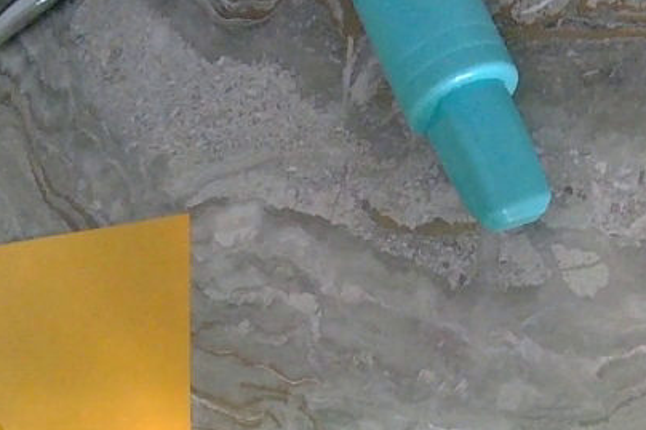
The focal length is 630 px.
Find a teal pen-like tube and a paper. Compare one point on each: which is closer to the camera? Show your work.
Teal pen-like tube: pixel (451, 72), depth ≈ 15.5 cm
Paper: pixel (64, 331), depth ≈ 27.8 cm
Comparison: 15.5 < 27.8
Closer: teal pen-like tube
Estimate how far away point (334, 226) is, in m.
0.207
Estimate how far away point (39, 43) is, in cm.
30.2
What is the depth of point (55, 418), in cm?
27.8
